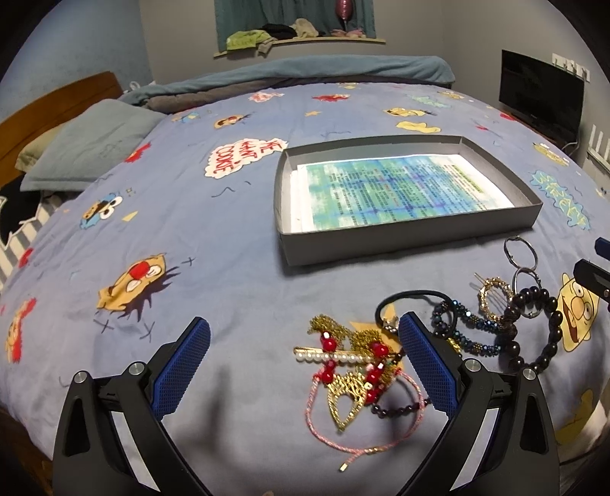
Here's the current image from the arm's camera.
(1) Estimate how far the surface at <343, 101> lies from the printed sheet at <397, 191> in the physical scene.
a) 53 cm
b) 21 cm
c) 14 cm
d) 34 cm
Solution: a)
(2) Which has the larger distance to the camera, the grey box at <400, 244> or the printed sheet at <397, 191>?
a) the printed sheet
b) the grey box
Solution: a)
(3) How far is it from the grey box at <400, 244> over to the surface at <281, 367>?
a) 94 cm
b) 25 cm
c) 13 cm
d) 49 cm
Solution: c)
